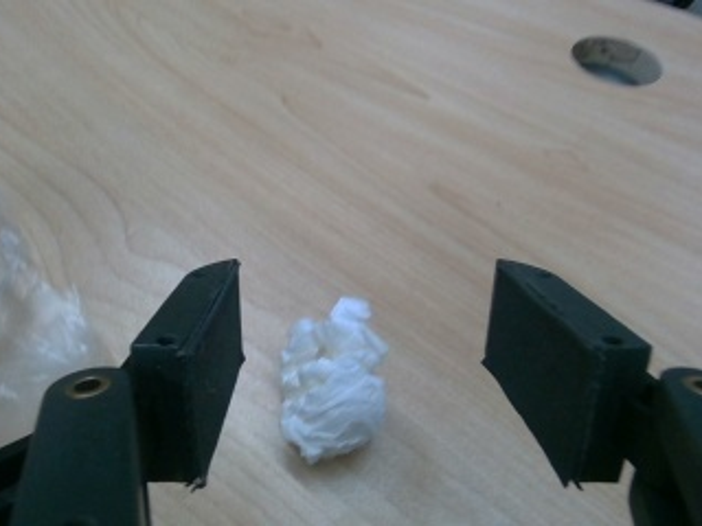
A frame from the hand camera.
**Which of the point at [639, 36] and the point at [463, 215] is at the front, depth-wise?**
the point at [463, 215]

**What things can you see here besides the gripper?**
Crumpled white wad, clear plastic, table with a hole

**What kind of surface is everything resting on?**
It's a light, wood-grained tabletop.

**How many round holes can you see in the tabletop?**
Just one

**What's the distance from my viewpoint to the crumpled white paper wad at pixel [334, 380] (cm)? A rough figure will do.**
around 13cm

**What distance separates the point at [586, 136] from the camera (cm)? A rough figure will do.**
around 24cm

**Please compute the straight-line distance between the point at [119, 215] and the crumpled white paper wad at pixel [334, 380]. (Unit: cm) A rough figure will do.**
around 12cm

